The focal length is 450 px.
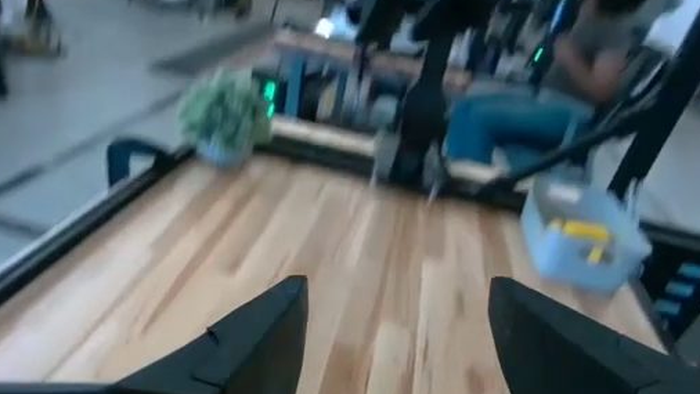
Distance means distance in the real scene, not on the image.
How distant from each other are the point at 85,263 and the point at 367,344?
330 millimetres

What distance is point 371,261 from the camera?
1.971 feet

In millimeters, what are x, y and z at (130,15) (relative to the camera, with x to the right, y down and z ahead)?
(-2238, -1848, 4738)

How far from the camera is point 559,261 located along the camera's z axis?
0.61 meters

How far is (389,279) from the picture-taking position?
1.882 ft

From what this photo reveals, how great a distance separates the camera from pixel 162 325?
1.478ft

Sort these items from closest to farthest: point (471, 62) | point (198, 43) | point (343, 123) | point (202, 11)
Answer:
point (471, 62), point (343, 123), point (198, 43), point (202, 11)

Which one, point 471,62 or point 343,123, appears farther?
point 343,123

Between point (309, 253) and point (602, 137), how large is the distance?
0.51 m

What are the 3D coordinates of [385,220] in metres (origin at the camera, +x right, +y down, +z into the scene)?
(0.056, 0.038, 0.702)

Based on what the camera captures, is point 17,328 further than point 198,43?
No

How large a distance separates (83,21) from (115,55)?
100.9 cm

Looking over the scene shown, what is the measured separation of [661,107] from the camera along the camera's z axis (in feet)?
2.19

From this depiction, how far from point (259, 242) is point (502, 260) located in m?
0.35

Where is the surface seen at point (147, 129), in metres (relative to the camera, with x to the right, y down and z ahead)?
(-1.180, -0.392, 2.672)

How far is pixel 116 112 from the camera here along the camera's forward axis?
9.173 ft

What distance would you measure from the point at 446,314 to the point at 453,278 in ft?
0.25

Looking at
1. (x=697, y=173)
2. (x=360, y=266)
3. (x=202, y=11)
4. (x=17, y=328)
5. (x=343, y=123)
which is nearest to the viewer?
(x=17, y=328)

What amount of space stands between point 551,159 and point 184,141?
0.61 m

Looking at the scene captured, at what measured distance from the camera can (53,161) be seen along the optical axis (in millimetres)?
2202

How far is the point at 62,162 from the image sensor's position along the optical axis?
2.21 meters

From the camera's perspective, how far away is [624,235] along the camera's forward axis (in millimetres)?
635

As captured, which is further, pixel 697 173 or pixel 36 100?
pixel 697 173
